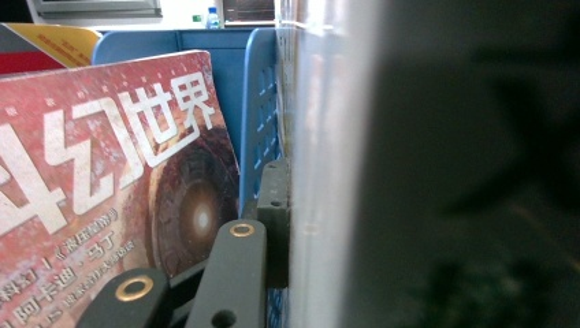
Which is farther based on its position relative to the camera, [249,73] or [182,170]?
[182,170]

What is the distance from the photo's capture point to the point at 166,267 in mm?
160

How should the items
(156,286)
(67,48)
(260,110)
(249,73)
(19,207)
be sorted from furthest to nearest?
(67,48), (260,110), (249,73), (19,207), (156,286)

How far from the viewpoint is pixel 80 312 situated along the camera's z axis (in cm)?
11.4

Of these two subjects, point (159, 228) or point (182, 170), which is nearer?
point (159, 228)

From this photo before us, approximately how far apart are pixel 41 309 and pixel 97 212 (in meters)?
0.038

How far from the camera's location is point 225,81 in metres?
0.228

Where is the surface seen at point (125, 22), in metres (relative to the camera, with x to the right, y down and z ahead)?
(-0.732, -0.632, 1.317)

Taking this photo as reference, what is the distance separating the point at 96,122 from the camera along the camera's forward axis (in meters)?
0.129

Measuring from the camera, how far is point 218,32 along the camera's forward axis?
0.217m

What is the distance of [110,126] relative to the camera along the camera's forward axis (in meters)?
0.135

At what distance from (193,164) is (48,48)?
4.71 inches

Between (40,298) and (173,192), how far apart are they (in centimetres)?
7.7

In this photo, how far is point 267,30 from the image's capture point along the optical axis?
0.161 meters

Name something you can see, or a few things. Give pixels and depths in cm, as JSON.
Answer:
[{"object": "blue slotted divider", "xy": [264, 116], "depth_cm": 17.3}, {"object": "red magazine", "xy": [103, 190], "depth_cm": 12.8}]

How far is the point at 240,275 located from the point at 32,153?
0.303 feet

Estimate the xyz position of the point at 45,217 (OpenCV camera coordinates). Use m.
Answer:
(-0.087, 0.019, 0.106)

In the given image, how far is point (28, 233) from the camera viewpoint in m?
0.100
